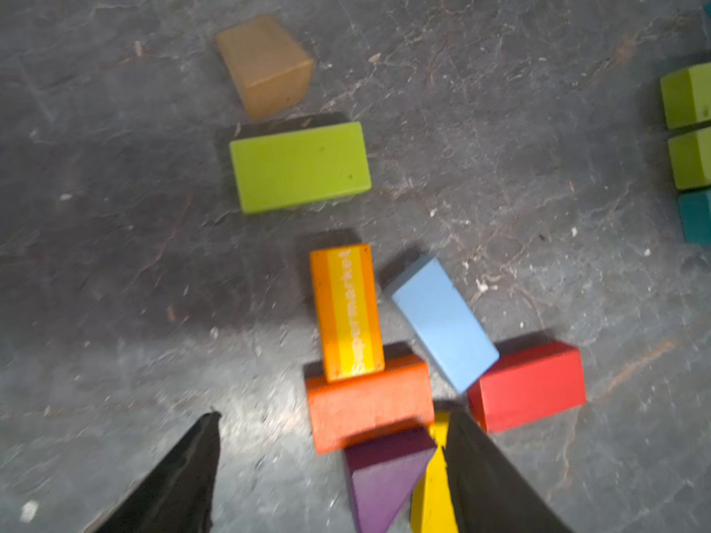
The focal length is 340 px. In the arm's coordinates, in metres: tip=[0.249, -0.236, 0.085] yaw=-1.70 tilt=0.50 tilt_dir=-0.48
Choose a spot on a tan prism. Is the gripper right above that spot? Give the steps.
Tan prism: at (265, 65)
Spot straight below the gripper: (303, 352)
Gap right in the picture ≈ -0.018 m
Gap up in the picture ≈ 0.115 m
Picture right, in the arm's axes = (cos(yaw), sin(yaw)) = (cos(-1.70), sin(-1.70)) = (-0.129, -0.992)
Picture up, in the arm's axes = (-sin(yaw), cos(yaw)) = (0.992, -0.129)
Move = gap right * picture right + gap up * picture up = -0.018 * (-0.129, -0.992) + 0.115 * (0.992, -0.129) = (0.116, 0.003) m
Target = tip + move = (0.249, -0.236) + (0.116, 0.003) = (0.365, -0.233) m
Length of the move = sqrt(0.116^2 + 0.003^2) = 0.116 m
Lined up (within 0.02 m)? 0.116 >= 0.02, so no
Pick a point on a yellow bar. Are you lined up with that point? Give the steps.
Yellow bar: at (432, 502)
Spot straight below the gripper: (303, 352)
Gap right in the picture ≈ 0.063 m
Gap up in the picture ≈ -0.071 m
Picture right, in the arm's axes = (cos(yaw), sin(yaw)) = (cos(-1.70), sin(-1.70)) = (-0.129, -0.992)
Picture up, in the arm's axes = (-sin(yaw), cos(yaw)) = (0.992, -0.129)
Move = gap right * picture right + gap up * picture up = 0.063 * (-0.129, -0.992) + (-0.071) * (0.992, -0.129) = (-0.079, -0.053) m
Target = tip + move = (0.249, -0.236) + (-0.079, -0.053) = (0.170, -0.289) m
Length of the move = sqrt((-0.079)^2 + (-0.053)^2) = 0.095 m
Lined up (within 0.02 m)? 0.095 >= 0.02, so no
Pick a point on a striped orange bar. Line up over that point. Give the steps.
Striped orange bar: at (347, 313)
Spot straight below the gripper: (303, 352)
Gap right in the picture ≈ 0.019 m
Gap up in the picture ≈ 0.021 m
Picture right, in the arm's axes = (cos(yaw), sin(yaw)) = (cos(-1.70), sin(-1.70)) = (-0.129, -0.992)
Picture up, in the arm's axes = (-sin(yaw), cos(yaw)) = (0.992, -0.129)
Move = gap right * picture right + gap up * picture up = 0.019 * (-0.129, -0.992) + 0.021 * (0.992, -0.129) = (0.018, -0.022) m
Target = tip + move = (0.249, -0.236) + (0.018, -0.022) = (0.267, -0.258) m
Length of the move = sqrt(0.018^2 + (-0.022)^2) = 0.028 m
Lined up to begin with (within 0.02 m)? 0.028 >= 0.02, so no
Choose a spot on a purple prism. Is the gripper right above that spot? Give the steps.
Purple prism: at (382, 482)
Spot straight below the gripper: (303, 352)
Gap right in the picture ≈ 0.031 m
Gap up in the picture ≈ -0.048 m
Picture right, in the arm's axes = (cos(yaw), sin(yaw)) = (cos(-1.70), sin(-1.70)) = (-0.129, -0.992)
Picture up, in the arm's axes = (-sin(yaw), cos(yaw)) = (0.992, -0.129)
Move = gap right * picture right + gap up * picture up = 0.031 * (-0.129, -0.992) + (-0.048) * (0.992, -0.129) = (-0.052, -0.025) m
Target = tip + move = (0.249, -0.236) + (-0.052, -0.025) = (0.197, -0.261) m
Length of the move = sqrt((-0.052)^2 + (-0.025)^2) = 0.058 m
Lined up (within 0.02 m)? 0.058 >= 0.02, so no
